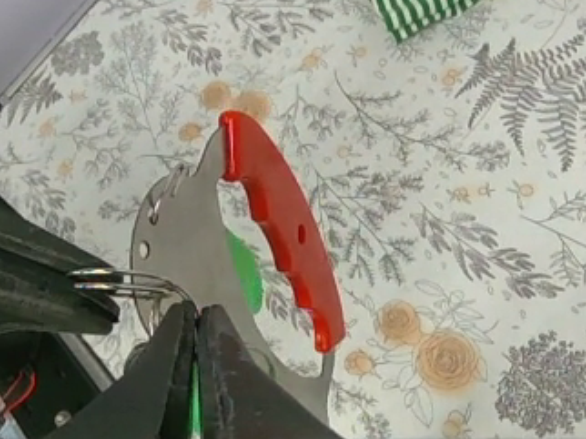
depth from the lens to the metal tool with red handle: 0.16 meters
